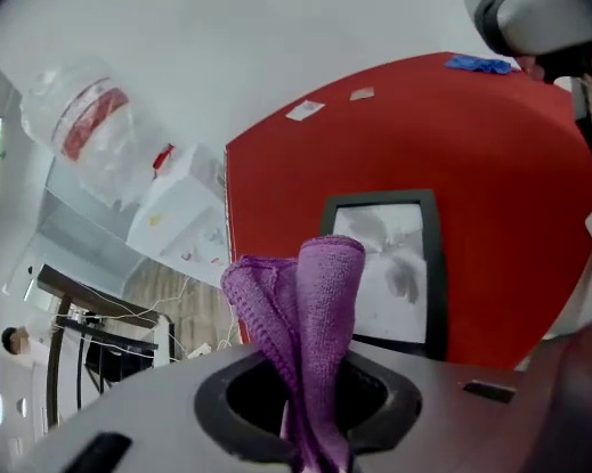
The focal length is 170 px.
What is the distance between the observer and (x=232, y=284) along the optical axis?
0.092 metres

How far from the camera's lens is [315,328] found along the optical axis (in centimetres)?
7.7

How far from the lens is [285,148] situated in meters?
0.348

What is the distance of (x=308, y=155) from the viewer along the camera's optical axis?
0.956 ft

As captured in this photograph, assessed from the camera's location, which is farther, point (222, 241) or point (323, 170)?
point (222, 241)

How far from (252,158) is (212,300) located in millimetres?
1342

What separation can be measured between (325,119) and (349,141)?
0.148 metres

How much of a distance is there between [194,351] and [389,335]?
156.4 centimetres

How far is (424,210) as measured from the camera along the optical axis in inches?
5.33

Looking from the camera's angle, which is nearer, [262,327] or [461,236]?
[262,327]

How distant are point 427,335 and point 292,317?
9.5cm

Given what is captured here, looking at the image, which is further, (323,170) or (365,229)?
(323,170)

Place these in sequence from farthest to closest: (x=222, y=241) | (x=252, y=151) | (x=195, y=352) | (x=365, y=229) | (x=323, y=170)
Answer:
(x=195, y=352) → (x=222, y=241) → (x=252, y=151) → (x=323, y=170) → (x=365, y=229)

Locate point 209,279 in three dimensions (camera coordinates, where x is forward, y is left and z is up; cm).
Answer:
(58.5, 32.0, -15.5)

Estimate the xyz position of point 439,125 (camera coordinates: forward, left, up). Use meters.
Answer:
(0.200, -0.222, 0.181)

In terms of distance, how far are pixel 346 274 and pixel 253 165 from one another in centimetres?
35.5

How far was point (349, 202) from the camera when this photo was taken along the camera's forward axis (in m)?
0.180

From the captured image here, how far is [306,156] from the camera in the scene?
293mm

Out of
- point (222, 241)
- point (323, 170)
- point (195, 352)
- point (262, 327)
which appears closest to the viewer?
point (262, 327)

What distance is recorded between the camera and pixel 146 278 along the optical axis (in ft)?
7.450

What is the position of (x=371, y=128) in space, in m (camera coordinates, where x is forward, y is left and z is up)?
(0.264, -0.129, 0.193)

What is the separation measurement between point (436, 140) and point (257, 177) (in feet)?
1.007

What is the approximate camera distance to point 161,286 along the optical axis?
6.208 feet
